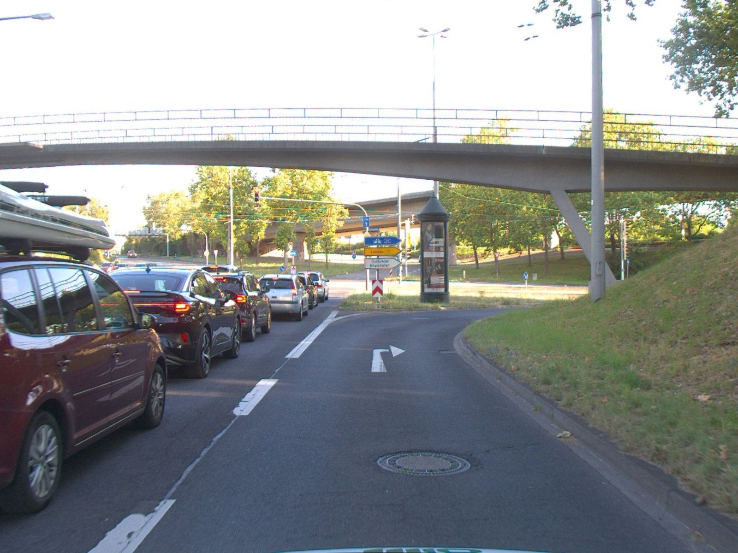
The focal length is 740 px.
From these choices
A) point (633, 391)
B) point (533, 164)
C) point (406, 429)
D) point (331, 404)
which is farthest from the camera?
point (533, 164)

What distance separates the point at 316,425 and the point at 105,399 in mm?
2113

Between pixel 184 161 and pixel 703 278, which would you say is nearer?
pixel 703 278

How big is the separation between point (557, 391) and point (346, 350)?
22.8ft

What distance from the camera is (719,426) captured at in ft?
19.8

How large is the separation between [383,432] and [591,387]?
8.88 ft

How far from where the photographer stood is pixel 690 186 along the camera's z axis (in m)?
26.8

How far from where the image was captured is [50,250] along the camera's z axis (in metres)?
5.42

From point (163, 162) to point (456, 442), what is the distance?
29.4m

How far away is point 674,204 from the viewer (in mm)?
79118

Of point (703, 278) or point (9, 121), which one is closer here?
point (703, 278)

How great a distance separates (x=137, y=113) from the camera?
31.4m

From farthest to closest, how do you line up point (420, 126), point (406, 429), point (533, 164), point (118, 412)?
point (420, 126) → point (533, 164) → point (406, 429) → point (118, 412)

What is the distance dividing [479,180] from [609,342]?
54.3 feet

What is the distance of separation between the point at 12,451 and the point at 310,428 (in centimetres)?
308

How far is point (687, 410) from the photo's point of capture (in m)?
6.52

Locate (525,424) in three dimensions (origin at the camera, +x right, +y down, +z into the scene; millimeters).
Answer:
(1574, 1427, 7491)

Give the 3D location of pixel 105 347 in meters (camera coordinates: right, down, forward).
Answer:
(-2.05, 0.53, 5.84)

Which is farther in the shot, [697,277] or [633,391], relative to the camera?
[697,277]

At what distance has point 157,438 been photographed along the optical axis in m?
6.72

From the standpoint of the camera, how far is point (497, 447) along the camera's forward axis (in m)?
6.48

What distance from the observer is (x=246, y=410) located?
26.1 ft

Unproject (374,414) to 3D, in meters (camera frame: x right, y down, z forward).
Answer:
(0.06, 1.39, 7.90)
